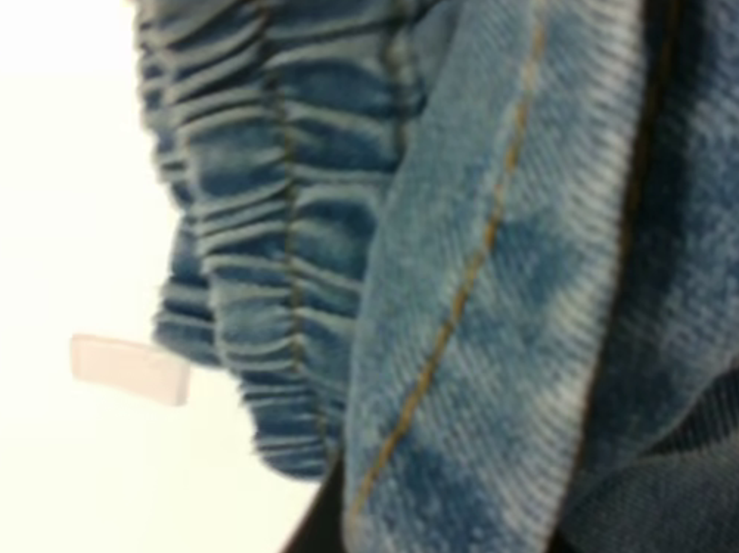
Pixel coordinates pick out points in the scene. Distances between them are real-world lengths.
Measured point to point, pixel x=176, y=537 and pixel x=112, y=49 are 0.13 m apart.
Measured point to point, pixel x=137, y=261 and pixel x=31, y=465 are 0.07 m apart.
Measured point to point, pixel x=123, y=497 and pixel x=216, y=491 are 0.03 m apart.
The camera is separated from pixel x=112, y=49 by 0.20 m.
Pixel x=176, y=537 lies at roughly 0.25 m from the camera.
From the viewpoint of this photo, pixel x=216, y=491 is 0.24 m away.
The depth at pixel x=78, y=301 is 0.23 m.
